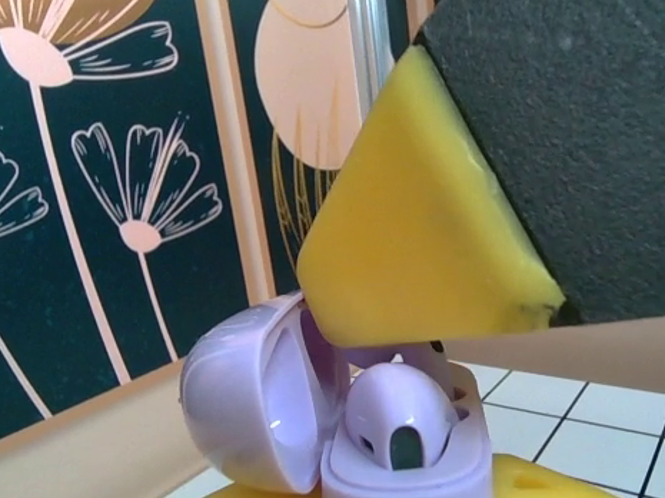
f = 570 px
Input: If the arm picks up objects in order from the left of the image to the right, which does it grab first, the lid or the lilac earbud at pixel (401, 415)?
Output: The lid
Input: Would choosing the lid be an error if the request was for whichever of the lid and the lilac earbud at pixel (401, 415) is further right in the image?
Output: Yes
